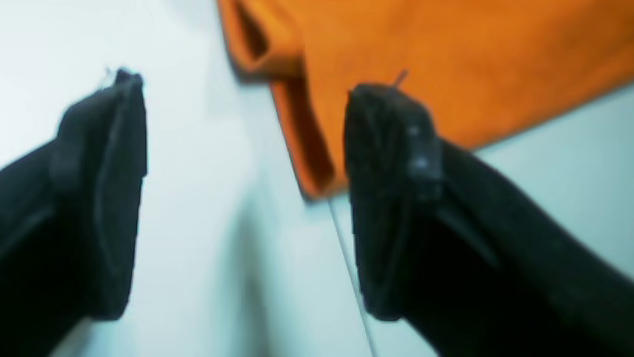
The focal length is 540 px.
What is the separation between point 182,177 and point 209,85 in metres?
0.03

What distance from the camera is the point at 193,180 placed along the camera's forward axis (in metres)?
0.18

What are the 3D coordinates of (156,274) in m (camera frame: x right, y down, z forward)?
(-0.051, 0.030, 0.168)

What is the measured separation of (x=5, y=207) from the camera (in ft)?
0.23

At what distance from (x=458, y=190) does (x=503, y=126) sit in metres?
0.17

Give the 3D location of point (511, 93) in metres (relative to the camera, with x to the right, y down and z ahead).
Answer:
(0.082, -0.037, 0.243)

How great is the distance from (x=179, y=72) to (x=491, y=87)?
0.13 m

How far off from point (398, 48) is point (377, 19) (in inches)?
0.56

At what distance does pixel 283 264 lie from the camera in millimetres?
190

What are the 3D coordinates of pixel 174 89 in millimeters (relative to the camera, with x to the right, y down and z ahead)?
(-48, -30, 177)

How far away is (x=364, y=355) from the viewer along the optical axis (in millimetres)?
199

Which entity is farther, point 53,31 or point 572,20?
point 572,20

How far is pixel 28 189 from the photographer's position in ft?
0.24

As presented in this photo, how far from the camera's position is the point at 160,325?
16.7 centimetres

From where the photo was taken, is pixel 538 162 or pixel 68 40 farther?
pixel 538 162

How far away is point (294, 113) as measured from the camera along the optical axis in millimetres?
192

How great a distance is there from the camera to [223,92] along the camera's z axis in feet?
0.61

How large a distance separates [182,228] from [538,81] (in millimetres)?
171

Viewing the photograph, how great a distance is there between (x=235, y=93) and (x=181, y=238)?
0.175 ft

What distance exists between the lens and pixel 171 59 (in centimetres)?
17.7
